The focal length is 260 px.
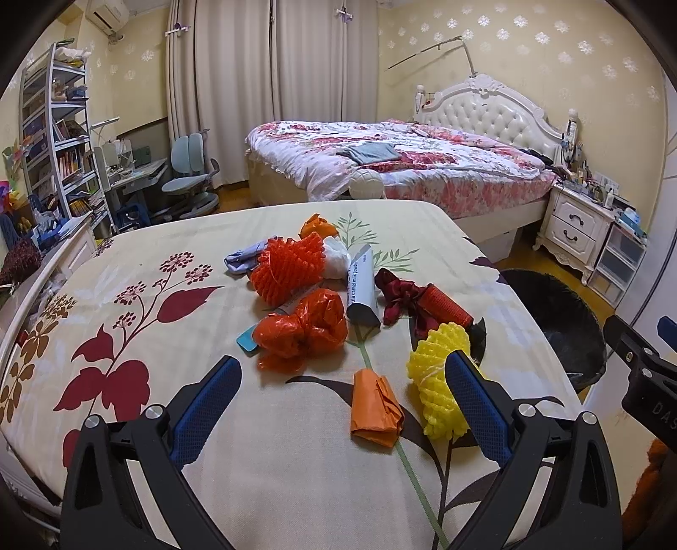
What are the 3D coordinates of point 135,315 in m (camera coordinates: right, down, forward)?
(-0.243, 0.037, 0.236)

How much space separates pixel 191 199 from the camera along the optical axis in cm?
217.7

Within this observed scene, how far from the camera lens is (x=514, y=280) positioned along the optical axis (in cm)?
42.2

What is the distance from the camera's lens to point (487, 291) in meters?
0.269

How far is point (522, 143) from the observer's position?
5.151ft

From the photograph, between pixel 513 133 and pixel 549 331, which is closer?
pixel 549 331

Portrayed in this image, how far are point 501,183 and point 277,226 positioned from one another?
108.0 cm

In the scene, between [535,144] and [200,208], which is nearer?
[535,144]

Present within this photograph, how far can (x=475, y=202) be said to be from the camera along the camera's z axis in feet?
3.093

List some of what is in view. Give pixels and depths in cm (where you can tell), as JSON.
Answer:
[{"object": "flowered cloth", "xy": [140, 305], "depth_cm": 25.0}, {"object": "red roll", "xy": [449, 307], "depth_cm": 20.8}, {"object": "dark red ribbon", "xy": [400, 292], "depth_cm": 24.3}, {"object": "crumpled red bag", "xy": [303, 328], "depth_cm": 19.2}, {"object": "yellow foam net", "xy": [436, 381]}, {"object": "grey carton", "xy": [360, 286], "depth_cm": 22.5}]

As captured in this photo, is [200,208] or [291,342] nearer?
[291,342]

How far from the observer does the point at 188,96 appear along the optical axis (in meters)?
1.762

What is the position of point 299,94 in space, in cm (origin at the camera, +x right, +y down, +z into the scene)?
(-44.9, -211.5, 231.2)

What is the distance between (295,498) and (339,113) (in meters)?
3.341

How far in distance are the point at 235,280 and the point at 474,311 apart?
266mm

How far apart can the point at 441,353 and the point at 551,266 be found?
190.9cm

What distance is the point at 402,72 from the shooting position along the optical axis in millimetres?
2424

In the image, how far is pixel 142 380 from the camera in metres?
0.173
